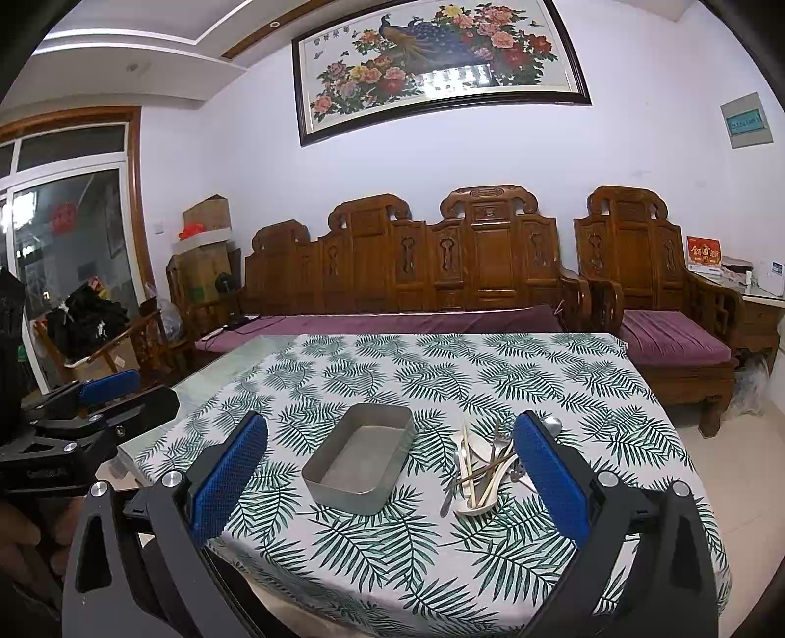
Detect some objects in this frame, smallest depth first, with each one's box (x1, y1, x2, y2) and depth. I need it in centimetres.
rectangular metal tray: [302, 403, 414, 515], 46.0 cm
purple seat cushion: [196, 305, 562, 353], 127.2 cm
clear plastic bag: [145, 284, 184, 341], 171.2 cm
cardboard box: [173, 241, 231, 304], 181.9 cm
cardboard box: [183, 194, 231, 231], 196.9 cm

